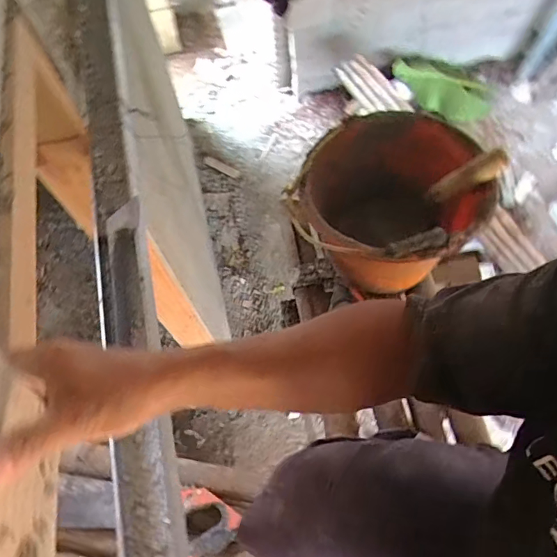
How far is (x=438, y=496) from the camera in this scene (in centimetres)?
37.9

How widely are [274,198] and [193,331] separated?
158.0cm

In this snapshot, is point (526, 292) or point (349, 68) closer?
point (526, 292)

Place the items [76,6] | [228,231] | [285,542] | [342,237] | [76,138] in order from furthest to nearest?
1. [228,231]
2. [76,6]
3. [76,138]
4. [342,237]
5. [285,542]

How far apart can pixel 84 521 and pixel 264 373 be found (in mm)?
598

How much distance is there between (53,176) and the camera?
825 mm

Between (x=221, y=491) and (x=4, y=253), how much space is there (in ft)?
1.747

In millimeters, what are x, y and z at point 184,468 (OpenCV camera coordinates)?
(-161, 328, 794)

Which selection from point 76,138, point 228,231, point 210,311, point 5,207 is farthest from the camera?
point 228,231

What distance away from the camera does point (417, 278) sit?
75.4 centimetres

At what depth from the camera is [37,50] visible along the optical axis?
2.231 ft

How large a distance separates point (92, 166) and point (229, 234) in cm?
208.4

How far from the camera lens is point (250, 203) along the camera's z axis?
2951 mm

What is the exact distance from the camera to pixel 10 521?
26.8 centimetres

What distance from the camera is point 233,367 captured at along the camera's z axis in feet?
1.070

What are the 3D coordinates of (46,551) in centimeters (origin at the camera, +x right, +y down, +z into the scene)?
(-15.6, 18.3, 31.0)

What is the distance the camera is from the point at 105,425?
28.5cm

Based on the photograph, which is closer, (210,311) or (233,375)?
(233,375)

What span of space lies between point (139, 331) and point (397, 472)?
41.5 cm

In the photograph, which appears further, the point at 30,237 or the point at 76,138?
the point at 76,138

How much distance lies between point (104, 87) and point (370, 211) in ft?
1.848

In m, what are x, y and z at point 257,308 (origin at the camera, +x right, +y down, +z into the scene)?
(-0.117, 0.172, 2.620)

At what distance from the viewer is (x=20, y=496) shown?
0.283 metres
